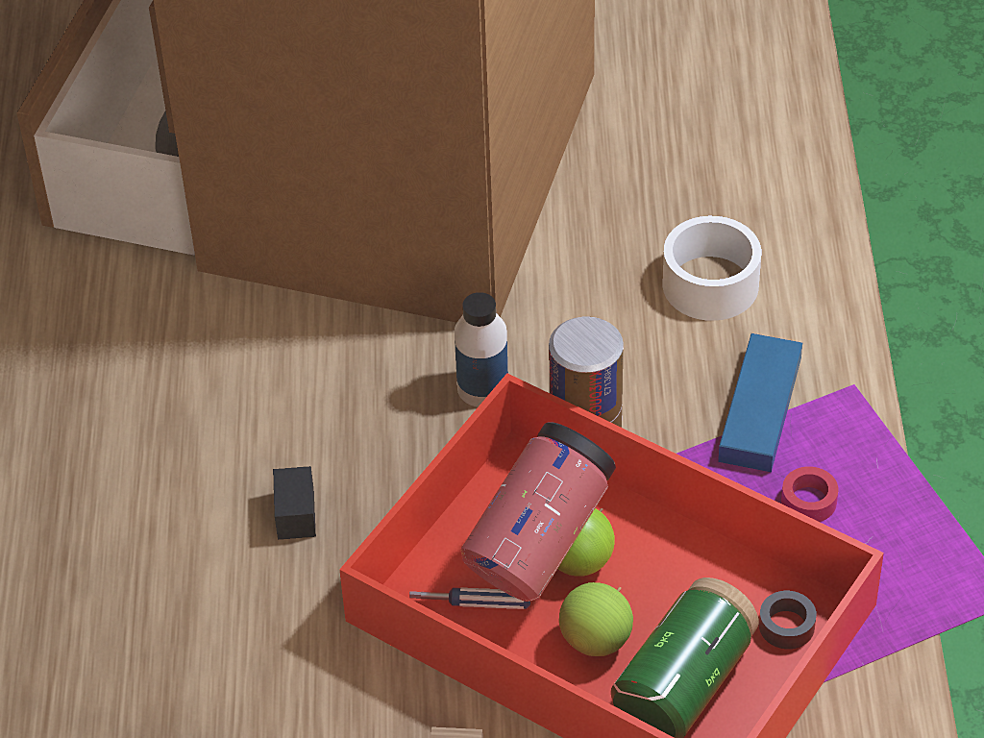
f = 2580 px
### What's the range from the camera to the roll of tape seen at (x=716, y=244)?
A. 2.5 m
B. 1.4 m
A. 2.5 m

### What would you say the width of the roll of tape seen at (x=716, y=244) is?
0.1 m

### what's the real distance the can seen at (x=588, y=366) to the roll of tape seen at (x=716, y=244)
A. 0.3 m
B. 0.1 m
A. 0.3 m

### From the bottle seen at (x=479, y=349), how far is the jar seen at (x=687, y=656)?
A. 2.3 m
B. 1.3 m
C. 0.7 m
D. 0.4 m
D. 0.4 m

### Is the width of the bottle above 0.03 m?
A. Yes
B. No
A. Yes

